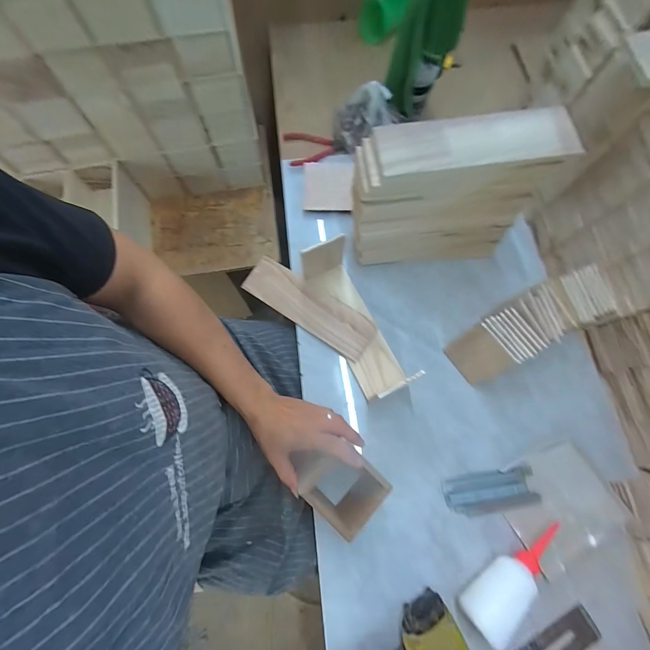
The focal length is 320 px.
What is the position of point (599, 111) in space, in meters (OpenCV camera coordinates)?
(0.398, -0.310, 0.458)

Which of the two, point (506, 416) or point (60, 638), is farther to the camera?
point (506, 416)

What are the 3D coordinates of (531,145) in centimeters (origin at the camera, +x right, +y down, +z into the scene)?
(24.8, -21.5, 37.8)

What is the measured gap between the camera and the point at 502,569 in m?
0.426

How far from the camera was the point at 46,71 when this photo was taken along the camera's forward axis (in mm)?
595

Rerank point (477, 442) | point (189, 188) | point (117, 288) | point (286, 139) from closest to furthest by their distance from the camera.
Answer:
point (117, 288), point (477, 442), point (286, 139), point (189, 188)

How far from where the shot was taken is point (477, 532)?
0.463 m

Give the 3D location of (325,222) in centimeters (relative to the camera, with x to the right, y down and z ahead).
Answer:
(0.2, -20.0, 61.5)

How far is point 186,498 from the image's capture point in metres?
0.281

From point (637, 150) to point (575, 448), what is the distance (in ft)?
1.375

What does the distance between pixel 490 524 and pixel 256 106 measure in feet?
4.669

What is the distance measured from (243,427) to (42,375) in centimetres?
30.8

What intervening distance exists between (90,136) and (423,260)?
2.588 ft

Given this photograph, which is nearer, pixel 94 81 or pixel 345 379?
pixel 345 379

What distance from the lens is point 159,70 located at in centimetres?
58.3

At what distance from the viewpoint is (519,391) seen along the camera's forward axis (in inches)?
20.33

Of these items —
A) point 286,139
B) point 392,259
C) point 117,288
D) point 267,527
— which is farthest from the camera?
point 286,139

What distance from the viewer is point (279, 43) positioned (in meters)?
0.827

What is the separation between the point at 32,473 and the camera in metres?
0.164

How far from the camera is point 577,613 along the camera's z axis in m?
0.439

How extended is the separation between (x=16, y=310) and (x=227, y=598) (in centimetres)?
122.2

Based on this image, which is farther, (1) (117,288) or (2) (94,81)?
(2) (94,81)

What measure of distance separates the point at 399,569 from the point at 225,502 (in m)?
0.266
